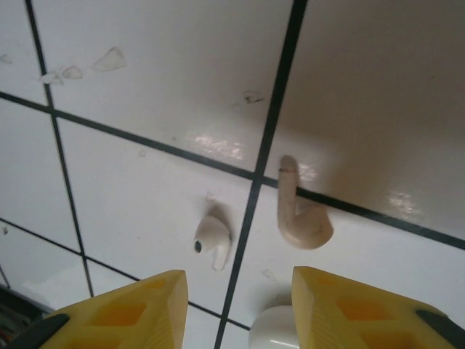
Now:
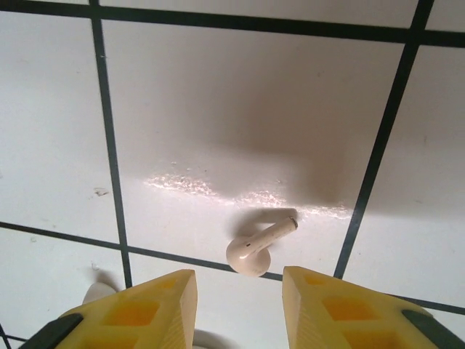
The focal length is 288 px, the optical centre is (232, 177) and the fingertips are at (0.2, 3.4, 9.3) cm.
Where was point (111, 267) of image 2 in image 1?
[231, 200]
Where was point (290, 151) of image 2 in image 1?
out of view
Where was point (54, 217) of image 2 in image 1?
[176, 127]
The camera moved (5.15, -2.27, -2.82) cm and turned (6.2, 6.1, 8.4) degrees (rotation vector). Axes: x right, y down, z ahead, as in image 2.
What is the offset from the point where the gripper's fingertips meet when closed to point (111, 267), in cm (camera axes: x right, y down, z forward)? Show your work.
Same point in image 1: (231, 200)
Lens distortion: small
Without the rotation = (231, 200) rotated by (-6.2, -6.1, -8.4) degrees = (206, 234)
Parallax in x = 206 - 111 = 95 px
Pixels from centre = 206 - 232 = -26 px
Depth = (focal length * move right - pixels from centre * move ahead) / parallax = (288 * 5.15 - (-26) * (-2.82)) / 95 = (1483.2 - 73.32) / 95 = 1409.88 / 95 = 14.8 cm
Right of the camera = (x - centre x) * depth / focal length = (111 - 232) * 14.8 / 288 = -6.2 cm
Down from the camera = (y - centre y) * depth / focal length = (267 - 177) * 14.8 / 288 = 4.6 cm
From the fingertips = (right, down, depth) - fingertips = (-6.2, 4.6, 14.8) - (0.2, 3.4, 9.3) = (-6.4, 1.2, 5.5) cm
Between the fingers? no
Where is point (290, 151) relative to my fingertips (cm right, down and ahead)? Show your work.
Same point in image 1: out of view, so can't triangulate
Depth by eye: about 10.3 cm
Right of the camera = (x - centre x) * depth / focal length = (290 - 232) * 10.3 / 288 = 2.1 cm
Down from the camera = (y - centre y) * depth / focal length = (151 - 177) * 10.3 / 288 = -0.9 cm
From the fingertips = (right, down, depth) - fingertips = (2.1, -0.9, 10.3) - (0.2, 3.4, 9.3) = (1.9, -4.3, 1.0) cm
Between the fingers? no
